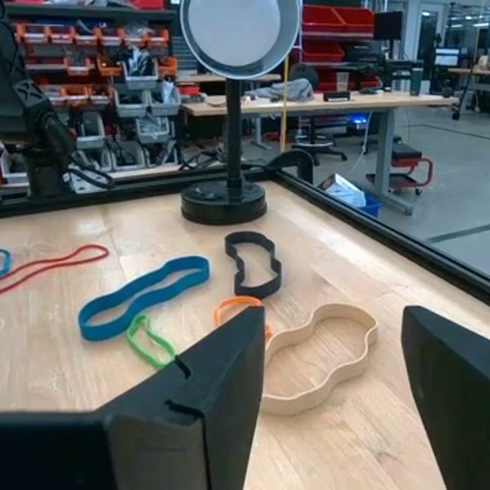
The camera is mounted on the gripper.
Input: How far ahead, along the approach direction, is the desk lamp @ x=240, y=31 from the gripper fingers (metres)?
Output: 0.415
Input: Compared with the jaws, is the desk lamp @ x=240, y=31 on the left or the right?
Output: left
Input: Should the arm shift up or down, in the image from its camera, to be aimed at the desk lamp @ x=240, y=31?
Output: up
